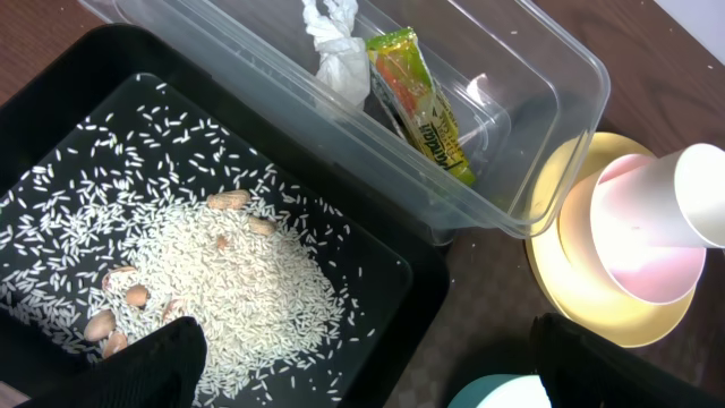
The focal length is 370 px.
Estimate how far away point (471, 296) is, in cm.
29.0
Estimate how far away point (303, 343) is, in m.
0.247
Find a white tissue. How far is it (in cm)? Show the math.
Location: (343, 73)
Endpoints: (321, 55), (364, 47)
Size in pixels = sqrt((364 - 321)**2 + (55 - 47)**2) = 44 px
Physical size ~ 3.2 cm
Depth = focal length * physical size / size in pixels = 370 * 3.2 / 44 = 26.9 cm
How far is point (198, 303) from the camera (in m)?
0.232
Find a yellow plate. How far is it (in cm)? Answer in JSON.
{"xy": [632, 322], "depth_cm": 31.4}
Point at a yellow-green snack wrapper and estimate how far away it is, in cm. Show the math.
Location: (406, 88)
Endpoints: (394, 124), (446, 99)
Size in pixels = sqrt((446 - 394)**2 + (124 - 99)**2) = 58 px
Physical size ~ 4.5 cm
Depth = focal length * physical size / size in pixels = 370 * 4.5 / 58 = 28.7 cm
